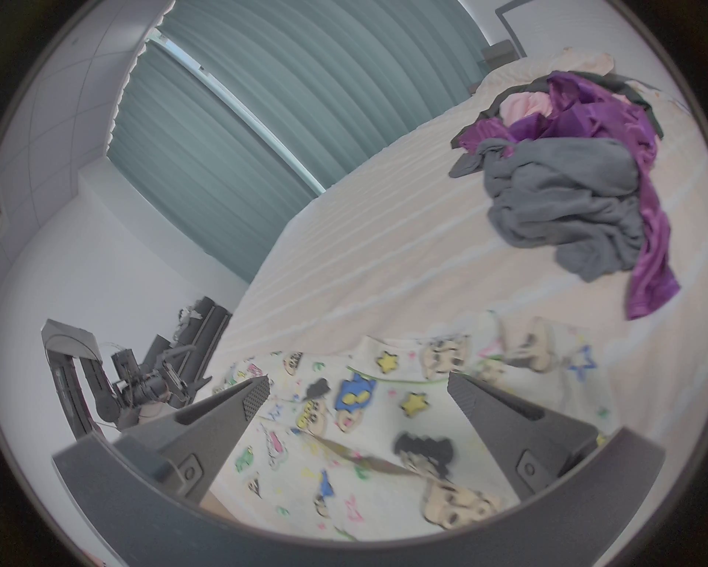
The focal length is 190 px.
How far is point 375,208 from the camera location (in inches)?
17.87

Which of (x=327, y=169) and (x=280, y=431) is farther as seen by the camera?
(x=327, y=169)

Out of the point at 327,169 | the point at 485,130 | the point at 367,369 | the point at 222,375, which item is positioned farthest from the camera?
the point at 327,169

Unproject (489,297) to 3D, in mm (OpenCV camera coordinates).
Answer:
(127, 12, 155)

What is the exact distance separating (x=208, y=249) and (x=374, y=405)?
100.76 inches

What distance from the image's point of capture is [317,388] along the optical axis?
20.8 cm

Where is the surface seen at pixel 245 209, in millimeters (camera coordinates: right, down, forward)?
(-1057, -725, 1643)

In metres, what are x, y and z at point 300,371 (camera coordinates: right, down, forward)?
(-0.073, 0.119, 0.242)

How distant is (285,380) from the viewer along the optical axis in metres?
0.257

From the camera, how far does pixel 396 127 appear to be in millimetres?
1137

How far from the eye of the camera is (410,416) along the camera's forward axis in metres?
0.119

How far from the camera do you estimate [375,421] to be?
0.130m

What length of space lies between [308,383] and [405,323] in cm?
14.3

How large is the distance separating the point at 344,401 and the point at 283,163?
1.705m

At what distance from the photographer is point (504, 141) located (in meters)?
0.202

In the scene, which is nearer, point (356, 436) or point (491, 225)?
point (356, 436)

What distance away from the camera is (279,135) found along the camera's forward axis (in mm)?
1174

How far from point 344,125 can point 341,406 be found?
160.6cm

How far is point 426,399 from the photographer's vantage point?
12.3cm

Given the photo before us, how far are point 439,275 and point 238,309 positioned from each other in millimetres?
828

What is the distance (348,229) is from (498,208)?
1.150 ft

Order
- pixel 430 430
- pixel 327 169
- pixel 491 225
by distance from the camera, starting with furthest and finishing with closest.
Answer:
pixel 327 169
pixel 491 225
pixel 430 430

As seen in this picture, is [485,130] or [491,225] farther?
[485,130]
